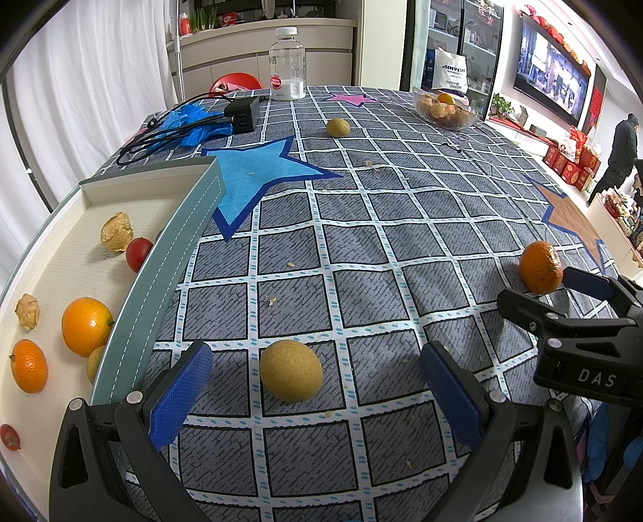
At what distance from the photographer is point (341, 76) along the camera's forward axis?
1.17m

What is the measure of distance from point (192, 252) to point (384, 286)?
124 mm

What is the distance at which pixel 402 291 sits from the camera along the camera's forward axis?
0.434 feet

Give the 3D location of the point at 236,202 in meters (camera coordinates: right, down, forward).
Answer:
(-0.062, -0.056, 0.183)

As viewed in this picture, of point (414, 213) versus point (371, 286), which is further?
point (414, 213)

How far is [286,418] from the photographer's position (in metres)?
0.09

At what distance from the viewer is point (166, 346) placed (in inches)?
4.40

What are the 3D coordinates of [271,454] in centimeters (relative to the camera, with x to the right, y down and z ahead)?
(-1.8, 7.7, 8.3)

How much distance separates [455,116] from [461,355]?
1.294 feet

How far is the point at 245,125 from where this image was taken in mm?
271

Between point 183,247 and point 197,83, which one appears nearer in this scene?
point 183,247

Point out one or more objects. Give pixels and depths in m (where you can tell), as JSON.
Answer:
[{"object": "small mandarin", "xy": [28, 366]}, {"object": "tray", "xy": [161, 257], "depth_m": 0.114}, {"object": "cherry tomato", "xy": [139, 253], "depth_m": 0.123}, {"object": "yellow-green fruit", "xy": [290, 370], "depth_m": 0.086}, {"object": "checked tablecloth", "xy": [362, 249], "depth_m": 0.153}]

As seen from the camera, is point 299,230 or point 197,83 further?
point 197,83

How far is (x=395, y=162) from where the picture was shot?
0.22m

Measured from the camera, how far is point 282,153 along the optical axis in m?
0.23

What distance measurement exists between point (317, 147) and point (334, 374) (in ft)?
0.74

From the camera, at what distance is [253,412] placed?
95 millimetres
